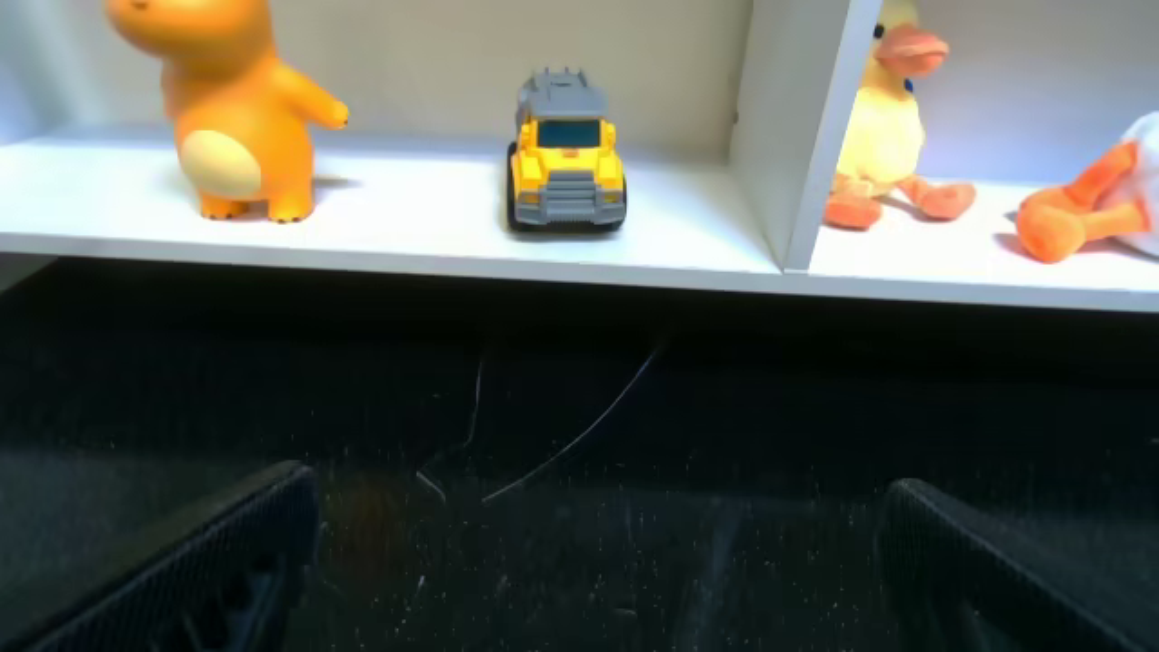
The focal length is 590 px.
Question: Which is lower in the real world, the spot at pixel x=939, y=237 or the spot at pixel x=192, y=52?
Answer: spot at pixel x=939, y=237

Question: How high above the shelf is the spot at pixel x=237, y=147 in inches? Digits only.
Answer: 1.8

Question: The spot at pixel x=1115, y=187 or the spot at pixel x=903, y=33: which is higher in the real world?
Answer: spot at pixel x=903, y=33

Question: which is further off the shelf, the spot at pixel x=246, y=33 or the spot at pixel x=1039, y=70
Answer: spot at pixel x=246, y=33

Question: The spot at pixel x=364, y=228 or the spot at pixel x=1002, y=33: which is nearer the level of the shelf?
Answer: spot at pixel x=364, y=228

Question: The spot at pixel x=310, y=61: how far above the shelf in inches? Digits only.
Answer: 2.0

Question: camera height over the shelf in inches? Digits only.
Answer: 5.6

